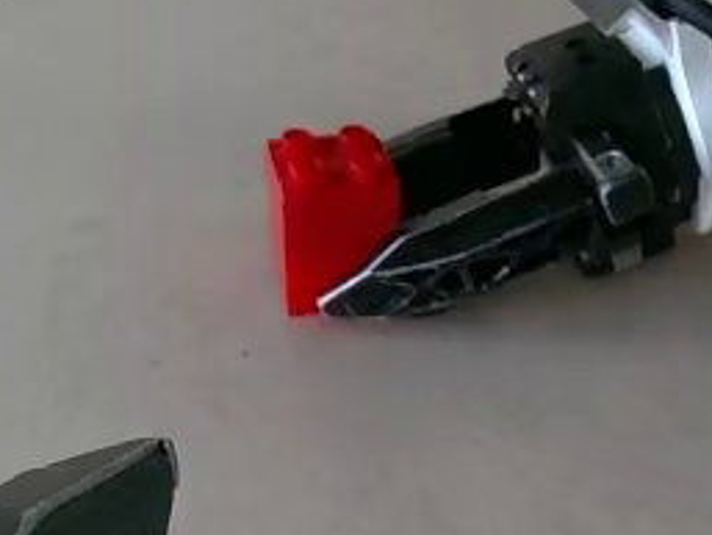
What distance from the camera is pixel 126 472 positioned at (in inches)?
3.58

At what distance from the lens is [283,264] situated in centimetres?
30.6

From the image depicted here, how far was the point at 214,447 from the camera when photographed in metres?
0.28

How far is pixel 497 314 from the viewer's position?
0.31 meters

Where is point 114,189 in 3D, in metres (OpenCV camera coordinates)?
(-0.077, -0.024, 0.369)

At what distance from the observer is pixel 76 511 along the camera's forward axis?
80 mm

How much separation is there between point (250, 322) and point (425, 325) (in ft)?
0.16

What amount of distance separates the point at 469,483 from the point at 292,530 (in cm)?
4.5

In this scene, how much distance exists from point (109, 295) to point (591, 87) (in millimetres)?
150

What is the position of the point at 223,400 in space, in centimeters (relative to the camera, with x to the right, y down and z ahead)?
(-3.5, 3.6, 29.3)

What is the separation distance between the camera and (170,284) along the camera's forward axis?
0.33 metres

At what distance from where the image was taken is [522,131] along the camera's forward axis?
1.045ft

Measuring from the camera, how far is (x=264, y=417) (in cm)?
28.8

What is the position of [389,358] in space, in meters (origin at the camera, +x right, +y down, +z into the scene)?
(0.009, 0.025, 0.301)

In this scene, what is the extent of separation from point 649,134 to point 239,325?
0.12 meters

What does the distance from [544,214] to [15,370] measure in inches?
5.93

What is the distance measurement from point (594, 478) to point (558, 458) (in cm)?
1.1

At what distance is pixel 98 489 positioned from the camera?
85 mm
